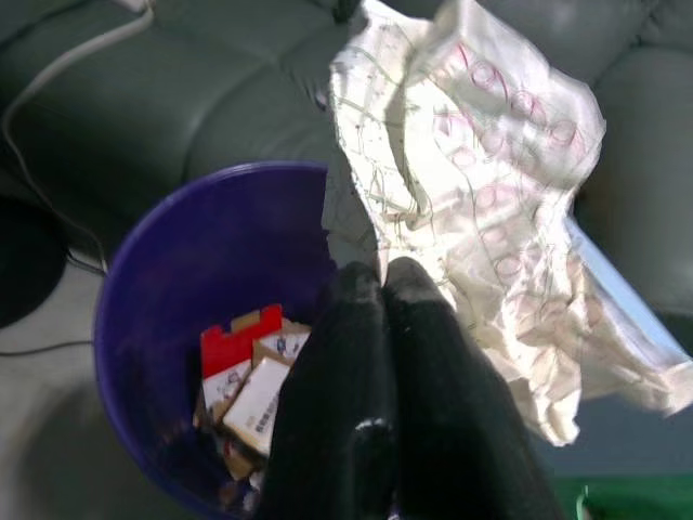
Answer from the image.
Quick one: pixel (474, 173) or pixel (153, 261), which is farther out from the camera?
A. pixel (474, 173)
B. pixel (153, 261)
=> B.
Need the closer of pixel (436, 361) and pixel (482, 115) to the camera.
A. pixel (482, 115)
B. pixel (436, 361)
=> B.
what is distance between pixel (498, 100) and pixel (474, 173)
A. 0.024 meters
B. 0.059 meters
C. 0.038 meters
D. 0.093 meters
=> A.
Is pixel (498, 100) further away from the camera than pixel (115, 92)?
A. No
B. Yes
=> A.
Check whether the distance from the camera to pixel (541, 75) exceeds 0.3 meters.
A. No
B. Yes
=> A.
